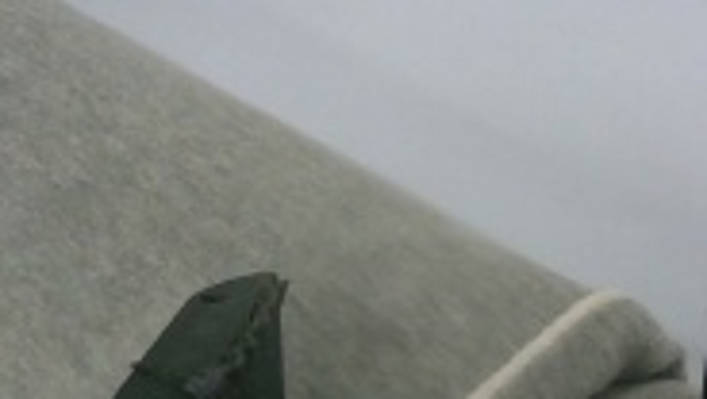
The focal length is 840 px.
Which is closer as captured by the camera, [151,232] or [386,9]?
[151,232]

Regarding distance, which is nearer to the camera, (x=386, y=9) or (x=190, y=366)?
(x=190, y=366)

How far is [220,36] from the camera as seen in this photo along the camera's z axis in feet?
0.74

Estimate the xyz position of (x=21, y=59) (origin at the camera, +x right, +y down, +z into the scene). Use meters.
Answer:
(-0.064, -0.027, 0.171)

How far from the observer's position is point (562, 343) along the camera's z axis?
4.50 inches

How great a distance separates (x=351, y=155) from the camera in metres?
0.20

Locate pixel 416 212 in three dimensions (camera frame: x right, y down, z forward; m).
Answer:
(0.011, 0.002, 0.139)

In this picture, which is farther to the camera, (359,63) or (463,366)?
(359,63)

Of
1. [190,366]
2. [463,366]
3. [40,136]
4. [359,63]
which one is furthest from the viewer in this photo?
[359,63]

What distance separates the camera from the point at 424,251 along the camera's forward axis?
0.13 meters

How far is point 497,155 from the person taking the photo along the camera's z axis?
0.624 ft

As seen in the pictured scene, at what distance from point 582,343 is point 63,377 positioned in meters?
0.07

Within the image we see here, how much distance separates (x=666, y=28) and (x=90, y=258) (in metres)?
0.15

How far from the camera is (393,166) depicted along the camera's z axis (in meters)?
0.19

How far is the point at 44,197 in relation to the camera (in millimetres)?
140

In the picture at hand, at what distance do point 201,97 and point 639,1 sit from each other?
0.12m

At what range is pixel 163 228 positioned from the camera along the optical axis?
131mm

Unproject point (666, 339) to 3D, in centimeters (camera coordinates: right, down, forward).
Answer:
(4.5, 2.0, 11.6)

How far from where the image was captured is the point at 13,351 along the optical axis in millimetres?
115

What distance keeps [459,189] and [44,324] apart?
0.10m

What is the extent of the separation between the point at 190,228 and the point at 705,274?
0.335ft

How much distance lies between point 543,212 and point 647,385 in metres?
0.07

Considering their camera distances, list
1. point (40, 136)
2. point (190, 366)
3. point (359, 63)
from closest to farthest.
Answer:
point (190, 366) < point (40, 136) < point (359, 63)
